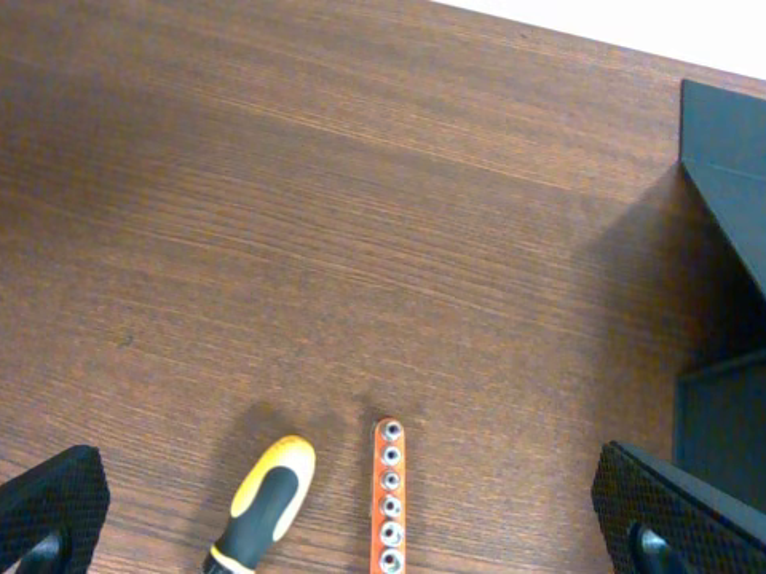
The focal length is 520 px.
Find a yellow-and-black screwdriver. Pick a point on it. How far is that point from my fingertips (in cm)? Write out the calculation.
Where the fingertips would meet: at (350, 471), depth ≈ 9.5 cm
Yellow-and-black screwdriver: at (268, 496), depth ≈ 24.7 cm
Ahead = object depth - fingertip depth = 24.7 - 9.5 = 15.2 cm
Right of the fingertips ≈ -4.0 cm
Down from the fingertips ≈ 6.6 cm
Total distance = √(ahead² + right² + down²) = √(15.2² + (-4.0)² + 6.6²) = 17.0 cm
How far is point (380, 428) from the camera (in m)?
0.277
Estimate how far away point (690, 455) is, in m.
0.290
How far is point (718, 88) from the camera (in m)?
0.410
